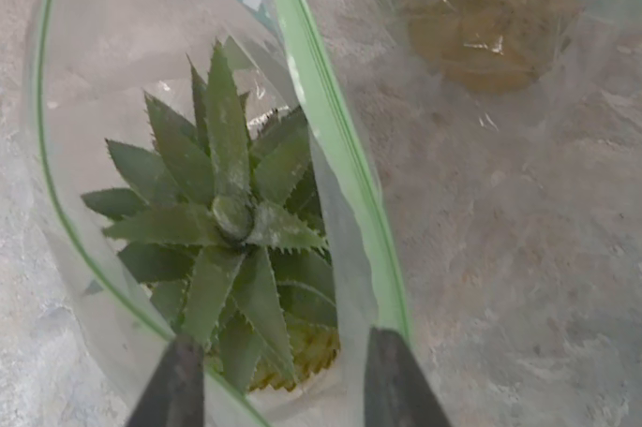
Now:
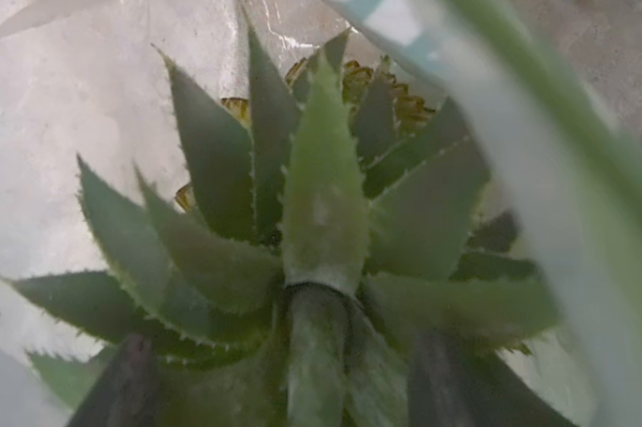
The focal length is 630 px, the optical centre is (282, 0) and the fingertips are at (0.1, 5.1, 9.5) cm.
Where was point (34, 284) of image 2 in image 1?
[94, 196]
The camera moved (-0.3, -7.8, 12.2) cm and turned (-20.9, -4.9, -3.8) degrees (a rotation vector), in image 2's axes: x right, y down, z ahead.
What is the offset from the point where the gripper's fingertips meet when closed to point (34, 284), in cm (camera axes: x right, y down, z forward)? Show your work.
Match in image 1: (94, 196)
Lens distortion: small
Without the rotation = (94, 196) rotated by (20.9, 4.9, 3.8) degrees = (154, -52)
Parallax in y = -52 - 284 = -336 px
Pixels from centre = -52 - 0 = -52 px
Depth = (focal length · move down - pixels from centre · move ahead) / parallax = (630 · (-7.8) - (-52) · 12.2) / (-336) = (-4914 - (-634.4)) / (-336) = -4279.6 / (-336) = 12.7 cm
Right of the camera ≈ -5.0 cm
Down from the camera ≈ 5.3 cm
Offset = (right, down, depth) - fingertips = (-5.0, 5.3, 12.7) - (0.1, 5.1, 9.5) = (-5.1, 0.2, 3.2) cm
Would closing now pinch that exact spot? no
